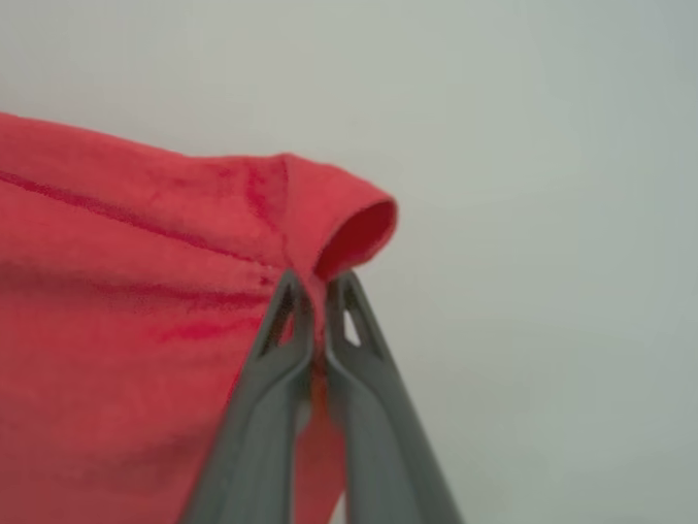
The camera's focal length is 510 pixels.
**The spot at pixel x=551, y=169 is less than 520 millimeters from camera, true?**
yes

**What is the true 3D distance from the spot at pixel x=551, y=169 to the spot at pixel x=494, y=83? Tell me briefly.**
Best guess: 52 millimeters.

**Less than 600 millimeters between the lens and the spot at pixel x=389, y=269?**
yes

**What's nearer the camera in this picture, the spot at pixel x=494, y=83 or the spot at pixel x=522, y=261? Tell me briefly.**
The spot at pixel x=494, y=83.

